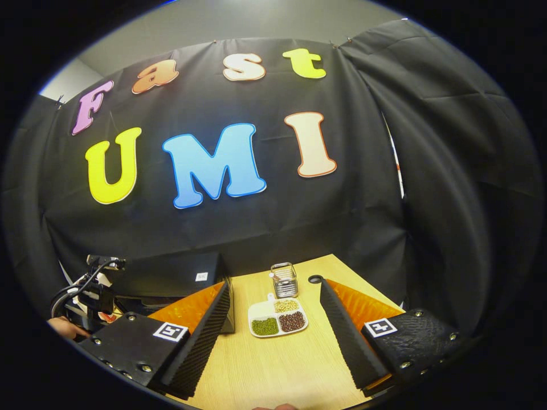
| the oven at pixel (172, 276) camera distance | 436 mm. |
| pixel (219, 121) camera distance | 637 mm. |
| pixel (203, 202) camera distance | 664 mm. |
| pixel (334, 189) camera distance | 763 mm. |
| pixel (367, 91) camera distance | 703 mm. |
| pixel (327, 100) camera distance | 712 mm. |
